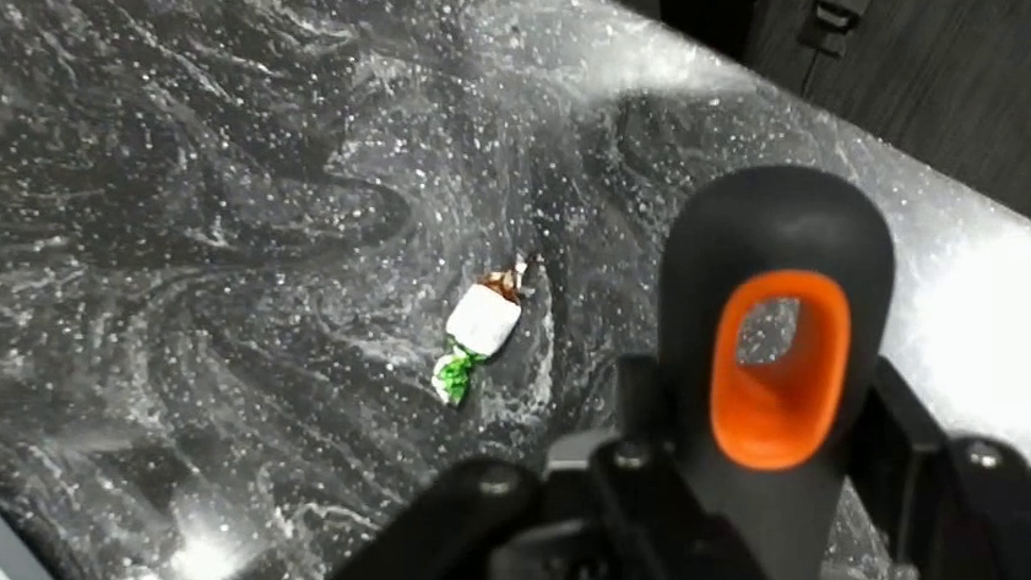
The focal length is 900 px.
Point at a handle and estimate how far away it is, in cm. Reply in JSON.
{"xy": [777, 229], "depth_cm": 13.8}
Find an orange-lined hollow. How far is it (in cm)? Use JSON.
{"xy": [771, 397], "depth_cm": 15.7}
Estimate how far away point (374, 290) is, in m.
0.340
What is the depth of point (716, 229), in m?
0.143
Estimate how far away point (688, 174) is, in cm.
33.4
